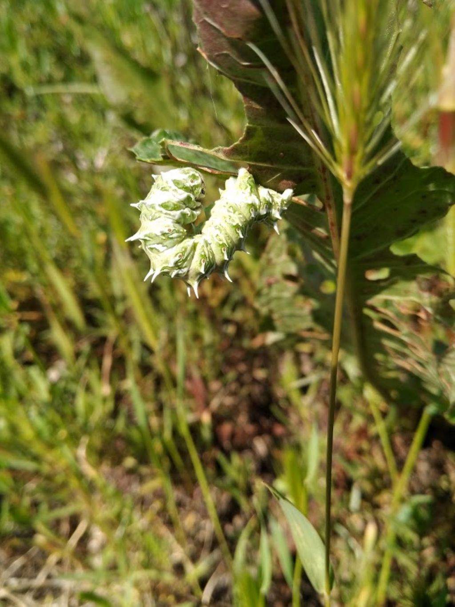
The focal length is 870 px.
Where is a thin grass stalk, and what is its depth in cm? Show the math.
Pixel: (334, 377)
Edges: (328, 602), (346, 189)
Size in pixels = √((346 − 328)² + (602 − 189)²) = 413 px
Actual size ≈ 9.5 cm
Distance = focal length × actual size / size in pixels = 870 × 9.5 / 413 = 20.0 cm
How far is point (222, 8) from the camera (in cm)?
20.5
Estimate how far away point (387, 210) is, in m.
0.257
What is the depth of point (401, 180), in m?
0.248
